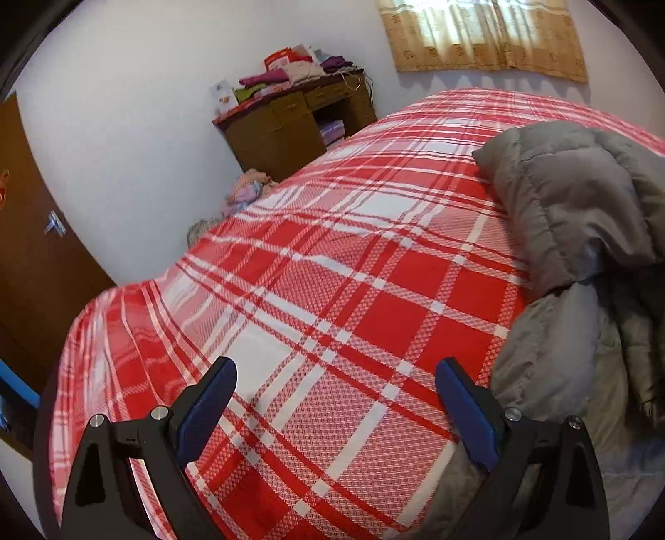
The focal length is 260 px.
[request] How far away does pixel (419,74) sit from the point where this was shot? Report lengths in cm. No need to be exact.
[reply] 145 cm
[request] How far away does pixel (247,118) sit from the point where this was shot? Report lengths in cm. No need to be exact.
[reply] 129 cm
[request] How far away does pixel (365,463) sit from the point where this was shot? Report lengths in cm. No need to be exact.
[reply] 9 cm
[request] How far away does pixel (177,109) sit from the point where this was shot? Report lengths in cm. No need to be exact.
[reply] 117 cm
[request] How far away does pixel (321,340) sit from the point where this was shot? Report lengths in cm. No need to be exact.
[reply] 14 cm
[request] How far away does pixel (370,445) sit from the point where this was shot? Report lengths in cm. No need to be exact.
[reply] 10 cm
